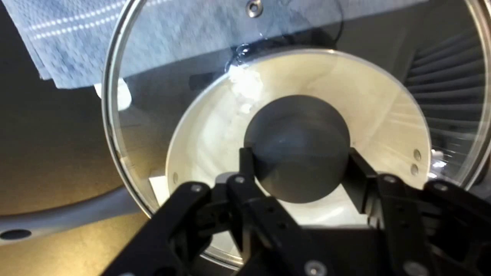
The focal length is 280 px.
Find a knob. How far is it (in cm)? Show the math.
Position in the image: (297, 141)
Edge pixels: (280, 98), (321, 198)
Size in the image = sqrt((321 - 280)^2 + (198 - 98)^2) = 108 px
Actual size ≈ 6.2 cm
Distance from the camera = focal length * actual size / size in the image = 280 * 6.2 / 108 = 16.1 cm
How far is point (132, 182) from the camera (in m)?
0.216
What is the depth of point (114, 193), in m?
0.294
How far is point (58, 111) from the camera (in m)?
0.321
